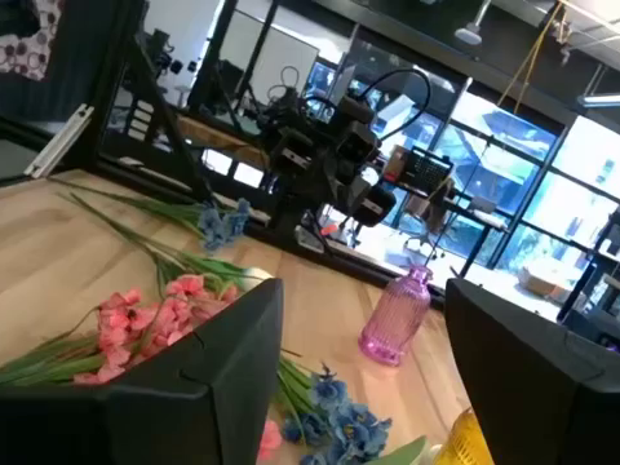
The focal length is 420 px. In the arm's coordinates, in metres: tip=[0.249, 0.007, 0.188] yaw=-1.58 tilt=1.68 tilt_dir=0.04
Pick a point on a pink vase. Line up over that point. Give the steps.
Pink vase: at (390, 330)
Where the gripper would land: below the picture
Offset right in the picture ≈ 0.135 m
Offset up in the picture ≈ 0.374 m
Picture right, in the arm's axes = (cos(yaw), sin(yaw)) = (cos(-1.58), sin(-1.58)) = (-0.009, -1.000)
Picture up, in the arm's axes = (-sin(yaw), cos(yaw)) = (1.000, -0.009)
Move = offset right × picture right + offset up × picture up = 0.135 × (-0.009, -1.000) + 0.374 × (1.000, -0.009) = (0.373, -0.138) m
Target = tip + move = (0.249, 0.007) + (0.373, -0.138) = (0.622, -0.131) m
Distance to move = √(0.373² + (-0.138)²) = 0.398 m
Lined up before moving (within 0.02 m)? 0.398 ≥ 0.02, so no
